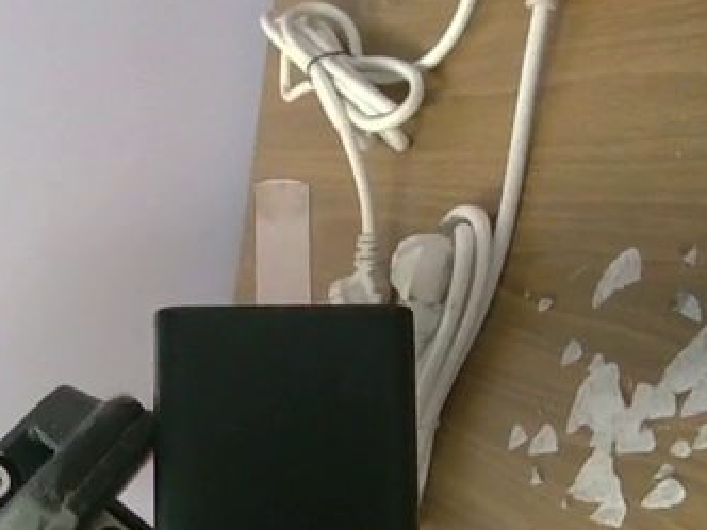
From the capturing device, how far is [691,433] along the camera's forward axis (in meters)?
0.28

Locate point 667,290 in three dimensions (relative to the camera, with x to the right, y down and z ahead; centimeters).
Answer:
(10.8, 1.0, 29.8)

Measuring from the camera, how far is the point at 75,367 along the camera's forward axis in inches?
27.14

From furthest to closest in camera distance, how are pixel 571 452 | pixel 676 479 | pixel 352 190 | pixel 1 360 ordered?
pixel 1 360
pixel 352 190
pixel 571 452
pixel 676 479

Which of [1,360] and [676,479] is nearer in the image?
[676,479]

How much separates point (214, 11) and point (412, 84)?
327 millimetres

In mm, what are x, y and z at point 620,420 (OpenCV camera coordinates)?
(97, 57, 307)

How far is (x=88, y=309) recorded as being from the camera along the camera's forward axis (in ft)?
2.26

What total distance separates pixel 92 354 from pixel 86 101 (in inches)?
8.19

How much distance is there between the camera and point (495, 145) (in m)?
0.40

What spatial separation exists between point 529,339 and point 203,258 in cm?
42.2

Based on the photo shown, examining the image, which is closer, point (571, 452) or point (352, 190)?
point (571, 452)

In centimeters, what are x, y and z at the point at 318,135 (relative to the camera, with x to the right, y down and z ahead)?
(-2.5, -8.6, 57.8)

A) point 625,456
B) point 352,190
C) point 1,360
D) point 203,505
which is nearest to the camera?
point 203,505

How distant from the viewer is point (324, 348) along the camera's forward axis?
3.67 inches

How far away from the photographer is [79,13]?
0.67 metres

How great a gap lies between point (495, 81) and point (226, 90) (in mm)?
364

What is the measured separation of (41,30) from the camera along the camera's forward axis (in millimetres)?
654

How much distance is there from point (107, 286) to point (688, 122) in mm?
511

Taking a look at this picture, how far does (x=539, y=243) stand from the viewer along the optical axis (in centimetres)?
36.1

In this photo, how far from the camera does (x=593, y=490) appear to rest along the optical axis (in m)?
0.31

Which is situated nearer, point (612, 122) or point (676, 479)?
point (676, 479)
